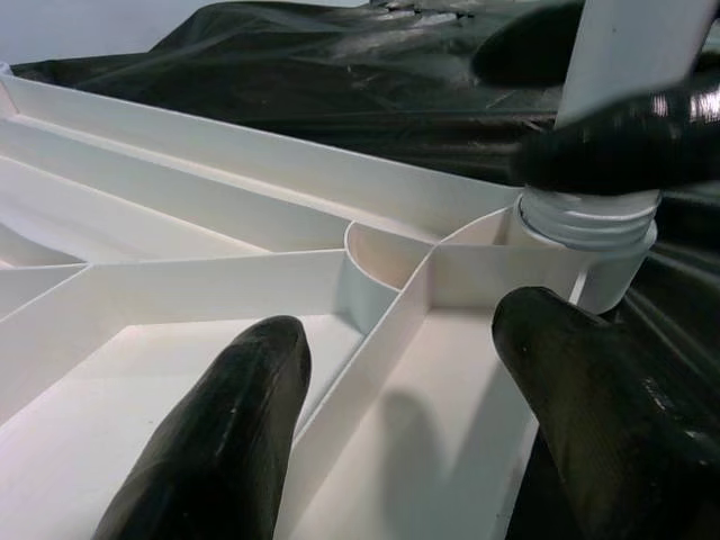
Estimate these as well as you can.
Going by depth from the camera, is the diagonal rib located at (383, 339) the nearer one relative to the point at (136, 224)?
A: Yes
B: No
A
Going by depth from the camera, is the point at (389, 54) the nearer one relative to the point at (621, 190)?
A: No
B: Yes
A
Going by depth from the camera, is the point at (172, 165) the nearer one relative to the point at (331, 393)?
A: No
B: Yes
A
